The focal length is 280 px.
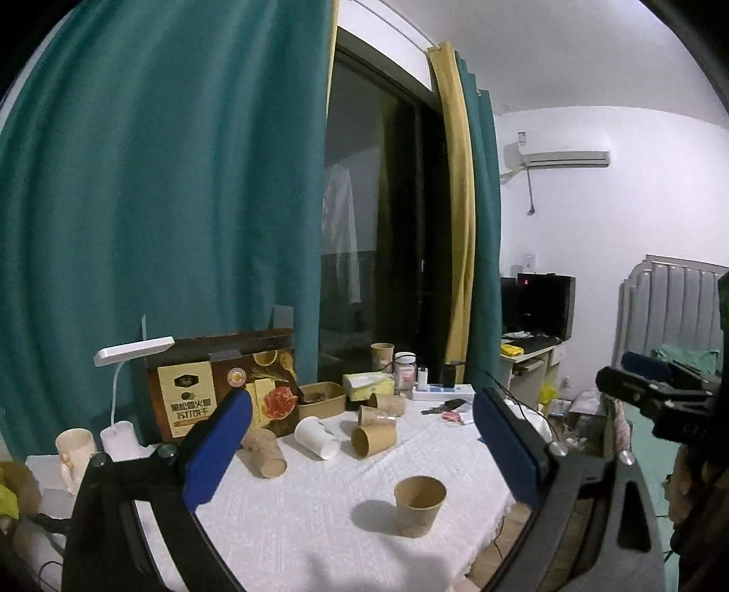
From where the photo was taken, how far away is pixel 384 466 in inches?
19.96

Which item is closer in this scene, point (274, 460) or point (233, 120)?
point (274, 460)

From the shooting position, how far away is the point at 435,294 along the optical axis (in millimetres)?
1355

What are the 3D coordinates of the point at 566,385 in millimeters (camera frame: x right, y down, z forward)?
(1658, 604, 1759)

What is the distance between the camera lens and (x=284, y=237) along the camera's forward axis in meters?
0.660

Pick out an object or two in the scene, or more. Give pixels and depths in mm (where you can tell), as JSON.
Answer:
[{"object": "brown paper cup", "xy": [419, 506]}, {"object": "tissue box", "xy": [367, 385], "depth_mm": 741}, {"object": "upright paper cup", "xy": [381, 358], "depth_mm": 885}, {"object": "mug", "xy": [73, 450]}, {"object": "cracker box", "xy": [223, 387]}, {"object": "kraft tray", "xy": [321, 399]}]

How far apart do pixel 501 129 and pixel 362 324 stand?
222.7cm

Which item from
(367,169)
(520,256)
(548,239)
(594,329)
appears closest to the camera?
(367,169)

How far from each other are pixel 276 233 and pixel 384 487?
612mm

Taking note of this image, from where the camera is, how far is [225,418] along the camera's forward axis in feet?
0.289

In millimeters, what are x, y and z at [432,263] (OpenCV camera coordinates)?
(356, -233, 1365)

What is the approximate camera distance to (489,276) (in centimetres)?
121.6

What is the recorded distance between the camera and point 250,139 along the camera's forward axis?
591 millimetres

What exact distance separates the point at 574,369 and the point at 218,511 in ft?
7.802

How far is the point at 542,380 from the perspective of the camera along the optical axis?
153.7cm

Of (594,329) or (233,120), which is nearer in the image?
(233,120)

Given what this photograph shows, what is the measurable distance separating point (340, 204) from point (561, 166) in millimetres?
1968

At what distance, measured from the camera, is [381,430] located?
554 millimetres
